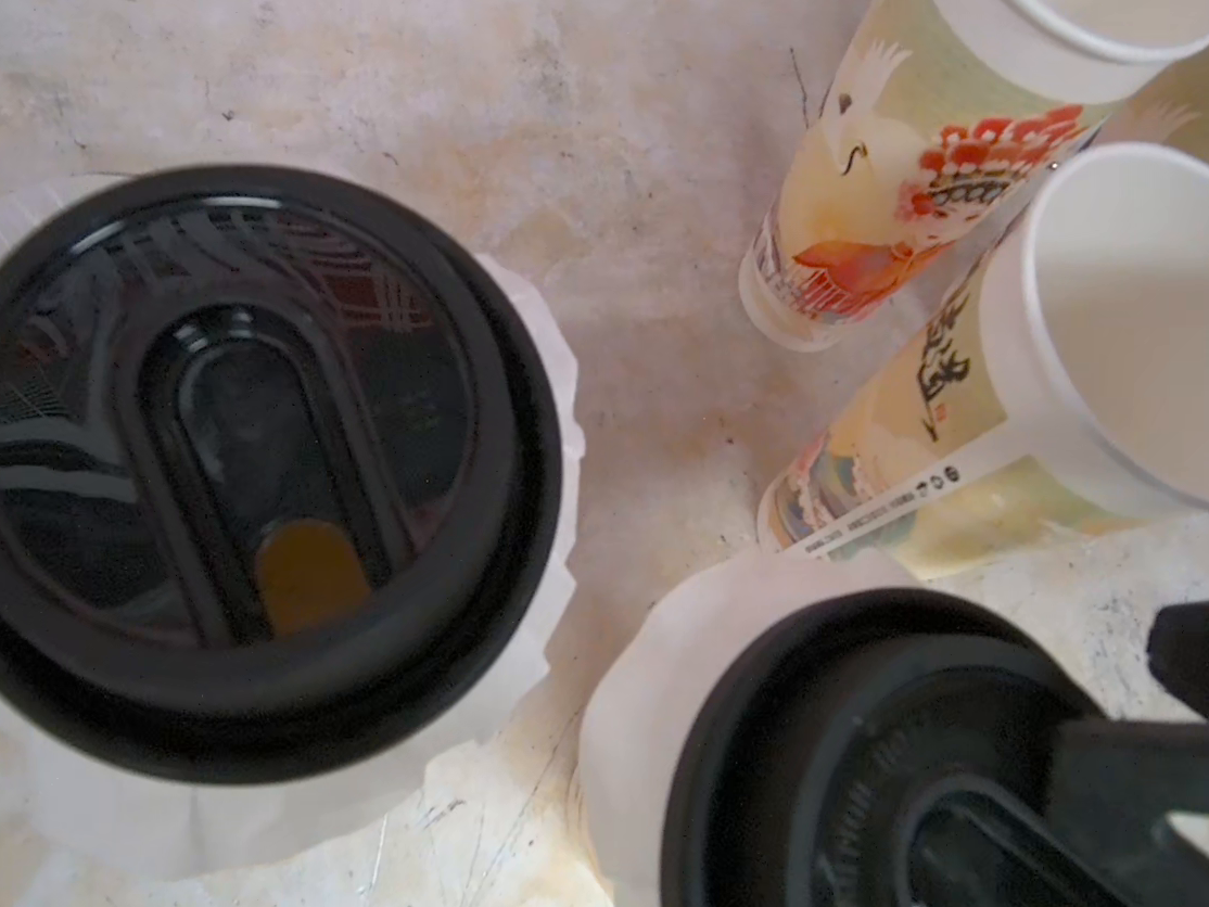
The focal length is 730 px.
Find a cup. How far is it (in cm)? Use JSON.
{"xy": [1030, 12], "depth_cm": 18.2}
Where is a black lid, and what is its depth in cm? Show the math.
Location: (234, 437)
Edge pixels: (194, 780), (276, 168)
Span in the image = √((276 - 194)² + (780 - 168)²) = 617 px
Actual span ≈ 8.0 cm
Distance = focal length × actual span / span in the image = 730 × 8.0 / 617 = 9.5 cm
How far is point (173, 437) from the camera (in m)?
0.10
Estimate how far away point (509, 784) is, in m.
0.28
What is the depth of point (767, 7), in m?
0.40
